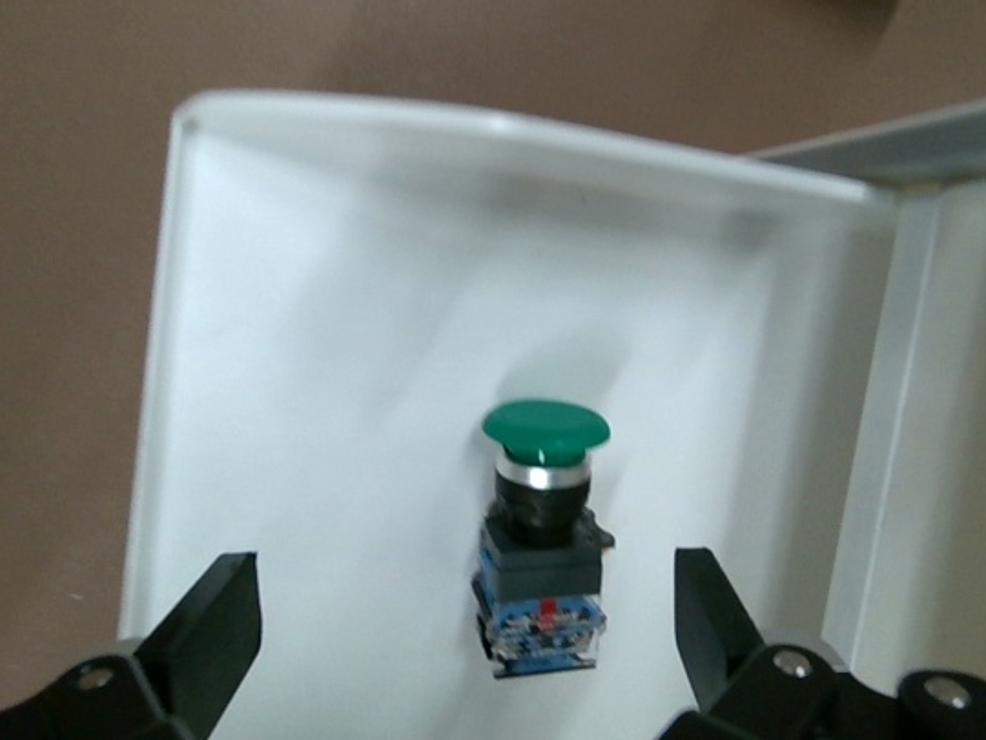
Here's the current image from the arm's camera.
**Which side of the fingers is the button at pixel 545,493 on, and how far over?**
21 mm right.

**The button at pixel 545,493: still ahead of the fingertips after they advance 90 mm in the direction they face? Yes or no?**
No.

